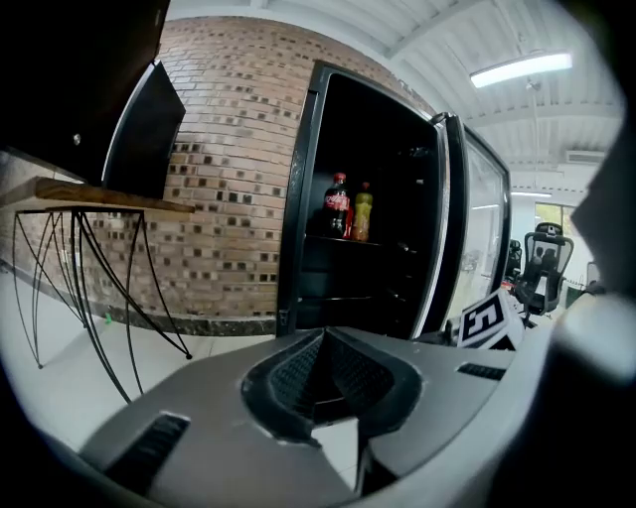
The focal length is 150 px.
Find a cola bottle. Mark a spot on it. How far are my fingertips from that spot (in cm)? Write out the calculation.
Where the fingertips would meet: pixel (330, 321), depth ≈ 11.0 cm
Cola bottle: pixel (336, 217), depth ≈ 34.5 cm
Ahead = object depth − fingertip depth = 34.5 − 11.0 = 23.5 cm
Right of the fingertips ≈ 3.0 cm
Down from the fingertips ≈ -13.6 cm
Straight-line distance = √(ahead² + right² + down²) = √(23.5² + 3.0² + (-13.6)²) = 27.3 cm
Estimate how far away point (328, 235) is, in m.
0.354
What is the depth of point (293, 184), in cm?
21.3
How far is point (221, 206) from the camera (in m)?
0.678
